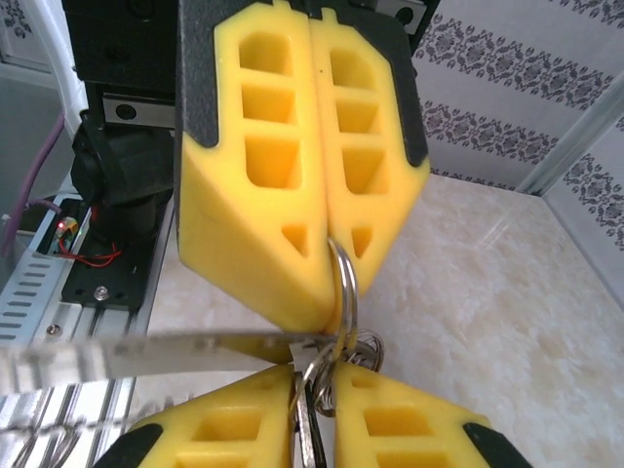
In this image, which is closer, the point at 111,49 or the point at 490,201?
the point at 111,49

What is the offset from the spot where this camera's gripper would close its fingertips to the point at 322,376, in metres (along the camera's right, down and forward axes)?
(0.001, -0.006, -0.013)

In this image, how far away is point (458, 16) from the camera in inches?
23.09

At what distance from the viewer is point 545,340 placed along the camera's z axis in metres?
0.52

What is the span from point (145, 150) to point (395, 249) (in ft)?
1.17

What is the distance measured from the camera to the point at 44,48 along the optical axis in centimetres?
31.9

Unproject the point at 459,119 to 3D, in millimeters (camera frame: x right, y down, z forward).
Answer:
(280, -225, 724)

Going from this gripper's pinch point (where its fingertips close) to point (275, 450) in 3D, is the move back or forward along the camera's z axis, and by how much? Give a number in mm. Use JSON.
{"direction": "back", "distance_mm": 35}

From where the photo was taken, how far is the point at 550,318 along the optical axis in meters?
0.55

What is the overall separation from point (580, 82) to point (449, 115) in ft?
0.77

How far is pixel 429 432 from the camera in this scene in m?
0.06

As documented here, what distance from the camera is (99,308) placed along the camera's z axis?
14.28 inches

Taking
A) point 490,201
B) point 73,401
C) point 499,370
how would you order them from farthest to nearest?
point 490,201
point 499,370
point 73,401

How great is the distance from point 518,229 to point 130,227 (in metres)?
0.63

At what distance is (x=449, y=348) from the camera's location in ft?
1.50

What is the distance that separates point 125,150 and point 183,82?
0.29 meters

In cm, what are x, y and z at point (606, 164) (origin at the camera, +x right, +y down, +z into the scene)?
(56.1, -14.1, 72.2)

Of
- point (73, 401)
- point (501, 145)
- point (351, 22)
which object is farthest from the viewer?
point (501, 145)

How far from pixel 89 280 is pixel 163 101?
318mm

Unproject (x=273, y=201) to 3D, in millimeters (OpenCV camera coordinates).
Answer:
(-7, -6, 66)

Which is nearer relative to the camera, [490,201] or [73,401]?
[73,401]

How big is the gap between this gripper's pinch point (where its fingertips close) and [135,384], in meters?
0.29

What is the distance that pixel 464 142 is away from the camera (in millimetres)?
764

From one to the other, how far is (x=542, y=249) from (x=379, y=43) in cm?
70.2

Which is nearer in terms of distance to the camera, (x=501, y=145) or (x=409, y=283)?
(x=409, y=283)

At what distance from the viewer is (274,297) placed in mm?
72

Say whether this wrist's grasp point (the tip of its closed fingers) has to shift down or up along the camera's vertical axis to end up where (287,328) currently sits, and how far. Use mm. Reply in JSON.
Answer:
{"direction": "up", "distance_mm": 17}
